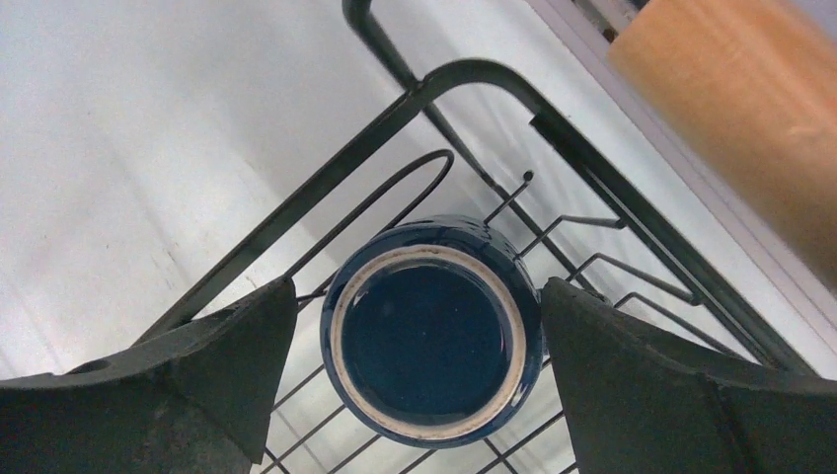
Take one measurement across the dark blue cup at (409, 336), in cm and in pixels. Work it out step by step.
Real size ≈ 7.3 cm
Edges: (320, 349), (541, 318)
Apparent size = √((541 − 320)² + (349 − 318)²) = 223 px
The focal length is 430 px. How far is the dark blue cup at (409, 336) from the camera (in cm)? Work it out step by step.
Distance from the camera = focal length × real size ÷ apparent size = 430 × 7.3 ÷ 223 = 14.1 cm
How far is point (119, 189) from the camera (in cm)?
30.1
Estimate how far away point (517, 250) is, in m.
0.25
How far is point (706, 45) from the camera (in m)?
0.05
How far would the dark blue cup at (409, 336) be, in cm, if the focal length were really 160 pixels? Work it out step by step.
Distance from the camera = focal length × real size ÷ apparent size = 160 × 7.3 ÷ 223 = 5.2 cm
